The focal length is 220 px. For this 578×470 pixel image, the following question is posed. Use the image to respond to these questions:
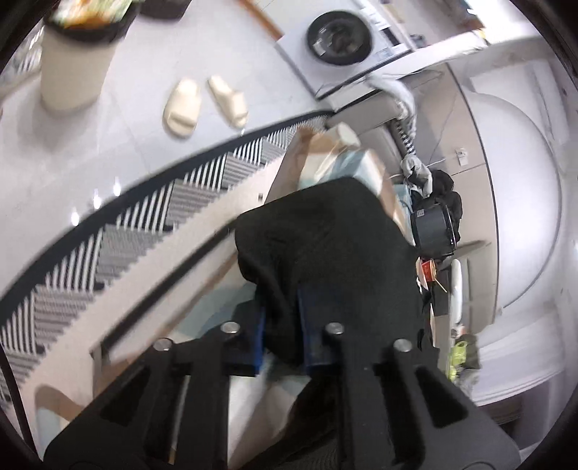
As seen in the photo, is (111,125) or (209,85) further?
(209,85)

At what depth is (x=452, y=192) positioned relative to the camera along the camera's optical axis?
188.8 centimetres

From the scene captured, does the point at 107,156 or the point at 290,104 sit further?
the point at 290,104

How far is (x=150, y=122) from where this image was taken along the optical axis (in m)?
0.630

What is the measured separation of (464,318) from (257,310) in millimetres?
3898

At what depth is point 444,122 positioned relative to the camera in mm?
1756

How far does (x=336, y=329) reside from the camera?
73 mm

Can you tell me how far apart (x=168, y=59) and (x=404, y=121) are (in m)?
1.746

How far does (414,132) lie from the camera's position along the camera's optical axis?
160.0cm

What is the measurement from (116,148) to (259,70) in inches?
46.31

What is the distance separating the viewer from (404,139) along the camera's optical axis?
1.607m

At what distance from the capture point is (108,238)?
450 millimetres

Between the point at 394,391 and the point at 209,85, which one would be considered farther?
the point at 209,85

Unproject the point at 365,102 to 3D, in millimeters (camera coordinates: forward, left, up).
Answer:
(1445, -637, 976)

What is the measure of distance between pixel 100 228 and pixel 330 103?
1.948m

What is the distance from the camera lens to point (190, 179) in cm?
70.5

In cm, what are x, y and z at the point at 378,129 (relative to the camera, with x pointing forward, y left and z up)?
(150.7, -74.3, 77.0)

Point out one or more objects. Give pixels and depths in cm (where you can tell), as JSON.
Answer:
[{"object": "bin", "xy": [72, 68]}, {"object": "striped rug", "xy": [144, 224], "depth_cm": 54.7}]
